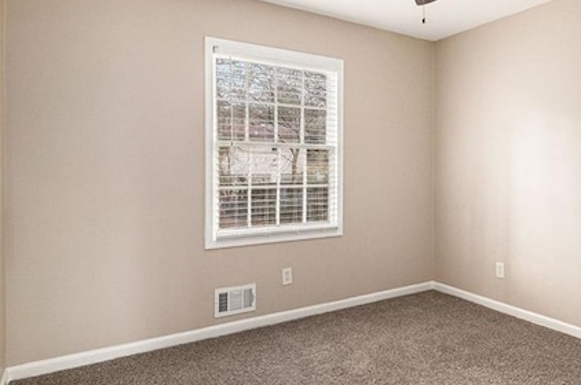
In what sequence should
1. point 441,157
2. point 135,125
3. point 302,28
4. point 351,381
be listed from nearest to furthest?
point 351,381 → point 135,125 → point 302,28 → point 441,157

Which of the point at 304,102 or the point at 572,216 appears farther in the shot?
the point at 304,102

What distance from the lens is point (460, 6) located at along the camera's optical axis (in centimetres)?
331

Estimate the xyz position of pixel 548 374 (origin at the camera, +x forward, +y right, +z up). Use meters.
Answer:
(2.50, 1.54, -1.09)

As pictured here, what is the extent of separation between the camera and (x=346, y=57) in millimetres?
3806

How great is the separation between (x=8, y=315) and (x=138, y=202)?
3.05 ft

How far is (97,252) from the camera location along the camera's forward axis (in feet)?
9.76

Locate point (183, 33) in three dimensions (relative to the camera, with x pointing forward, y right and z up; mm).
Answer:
(3166, -729, 1113)

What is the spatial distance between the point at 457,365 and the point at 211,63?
264 cm

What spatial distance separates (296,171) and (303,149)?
19 centimetres

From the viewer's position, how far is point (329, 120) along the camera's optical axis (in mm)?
3805

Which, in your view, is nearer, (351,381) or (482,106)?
(351,381)

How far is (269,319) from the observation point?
3535 mm

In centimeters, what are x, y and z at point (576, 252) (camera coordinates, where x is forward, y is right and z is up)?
(304, 211, -44)

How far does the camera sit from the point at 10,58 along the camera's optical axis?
108 inches

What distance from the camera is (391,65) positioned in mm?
4044

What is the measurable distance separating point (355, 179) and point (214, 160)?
1.29 meters

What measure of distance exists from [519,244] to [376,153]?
1.46m

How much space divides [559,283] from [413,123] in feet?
6.29

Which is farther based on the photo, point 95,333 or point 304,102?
point 304,102

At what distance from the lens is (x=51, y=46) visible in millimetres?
2815

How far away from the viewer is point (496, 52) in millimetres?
3587

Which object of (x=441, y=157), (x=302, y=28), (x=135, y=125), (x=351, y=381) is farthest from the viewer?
(x=441, y=157)
